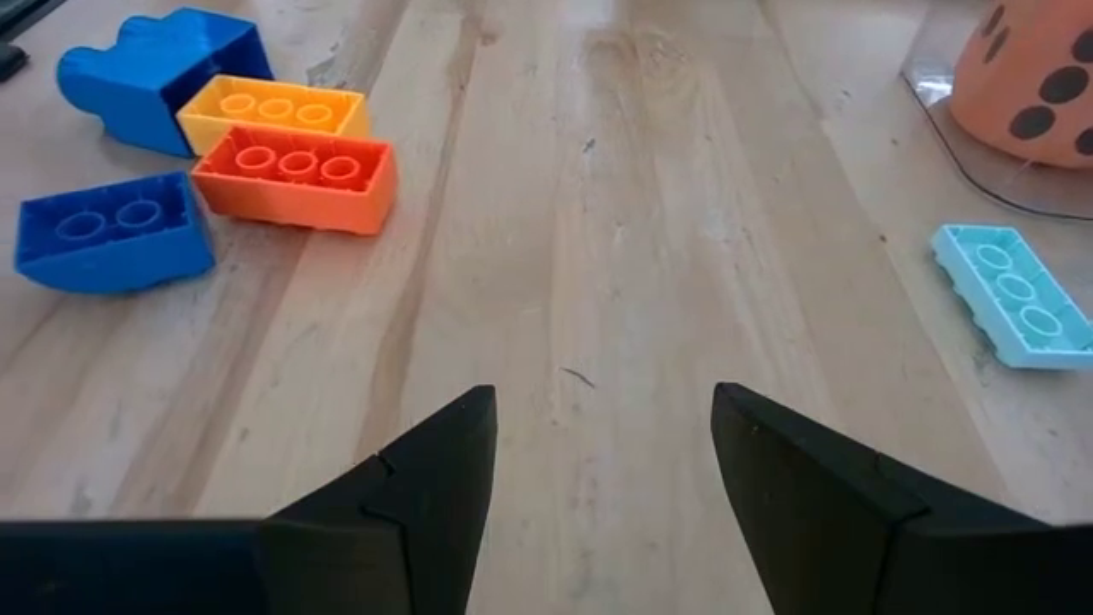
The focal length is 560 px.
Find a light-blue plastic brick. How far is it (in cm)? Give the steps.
Pixel: (1030, 318)
Endpoints: (967, 226), (1062, 368)
Size in the image = √((1062 − 967)² + (368 − 226)²) = 171 px
True size ≈ 6.5 cm
Distance = focal length × true size / size in the image = 560 × 6.5 / 171 = 21.3 cm
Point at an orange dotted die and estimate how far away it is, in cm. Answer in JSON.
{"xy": [1022, 96], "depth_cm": 25.7}
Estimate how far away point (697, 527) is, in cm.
15.3
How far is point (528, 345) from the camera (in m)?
0.187
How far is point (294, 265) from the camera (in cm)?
20.1
